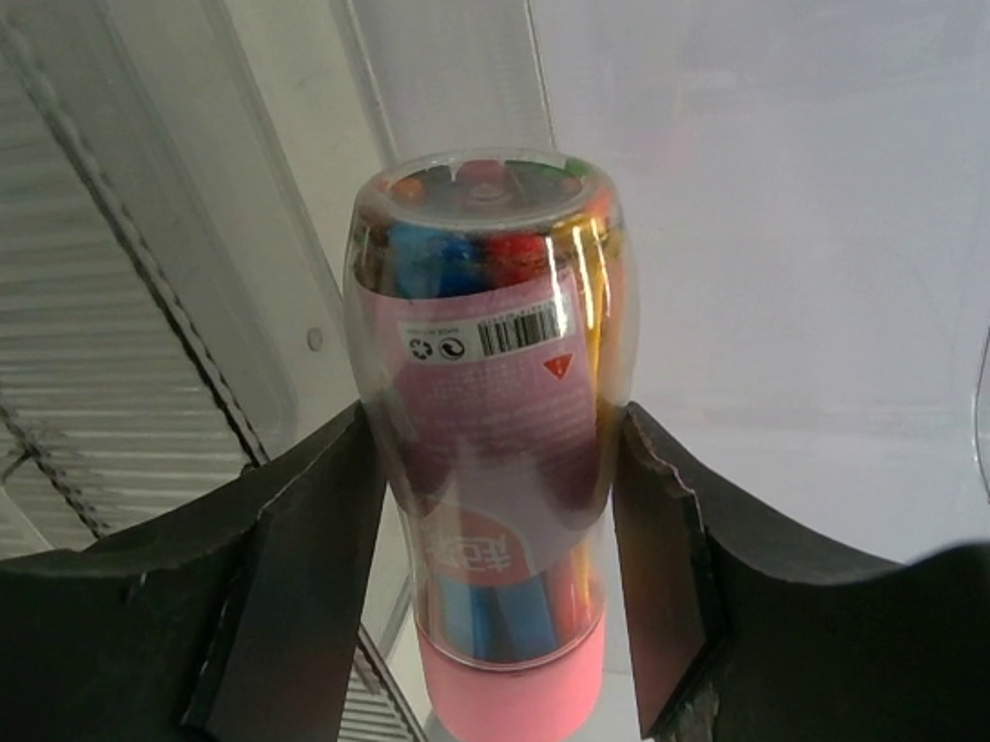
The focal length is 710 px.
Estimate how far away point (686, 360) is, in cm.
30.0
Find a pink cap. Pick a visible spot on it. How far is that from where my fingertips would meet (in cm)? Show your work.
Where the fingertips would meet: at (498, 412), depth ≈ 14.9 cm
Pink cap: at (517, 712), depth ≈ 14.3 cm
Forward = object depth − fingertip depth = 14.3 − 14.9 = -0.6 cm
Right of the fingertips ≈ 0.4 cm
Down from the fingertips ≈ 6.0 cm
Distance = √(forward² + right² + down²) = √((-0.6)² + 0.4² + 6.0²) = 6.0 cm
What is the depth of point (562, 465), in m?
0.12
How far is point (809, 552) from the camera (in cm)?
7.2
